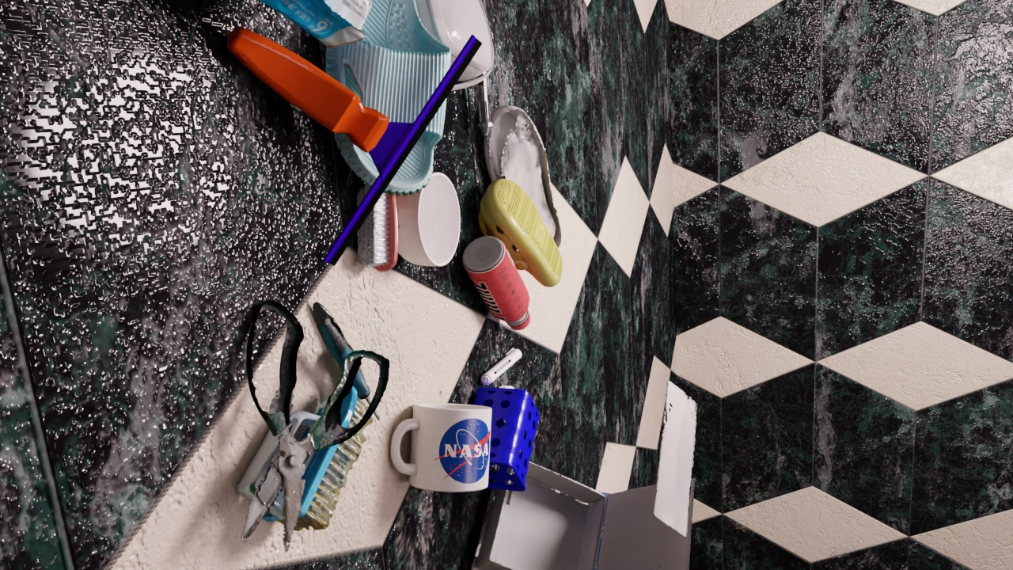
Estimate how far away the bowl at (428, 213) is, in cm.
80.6
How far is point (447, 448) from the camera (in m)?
0.788
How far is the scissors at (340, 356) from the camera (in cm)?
69.9
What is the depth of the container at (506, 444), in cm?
99.4
